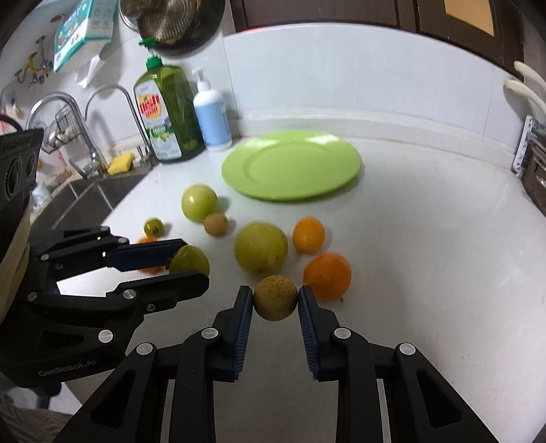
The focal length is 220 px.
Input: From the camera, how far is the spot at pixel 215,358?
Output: 0.066 meters
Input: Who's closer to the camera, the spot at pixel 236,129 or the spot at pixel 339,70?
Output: the spot at pixel 339,70
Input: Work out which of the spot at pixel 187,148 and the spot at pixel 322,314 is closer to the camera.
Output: the spot at pixel 322,314
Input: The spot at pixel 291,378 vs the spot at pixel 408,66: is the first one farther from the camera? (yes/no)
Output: no
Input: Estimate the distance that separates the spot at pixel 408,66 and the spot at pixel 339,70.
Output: 0.143 meters
